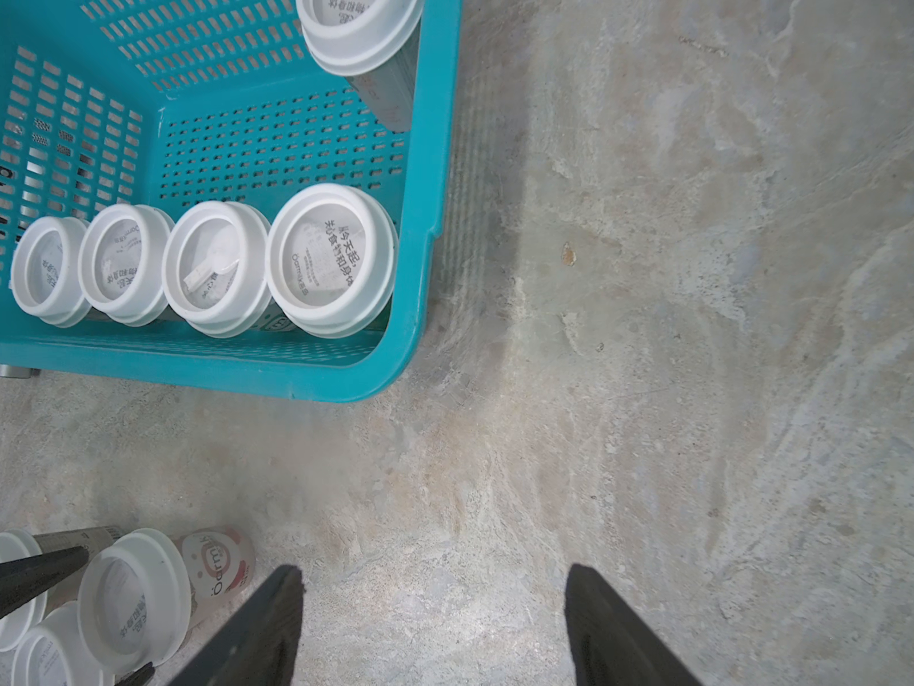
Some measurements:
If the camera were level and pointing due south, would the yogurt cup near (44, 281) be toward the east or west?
east
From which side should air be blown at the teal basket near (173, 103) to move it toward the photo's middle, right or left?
left
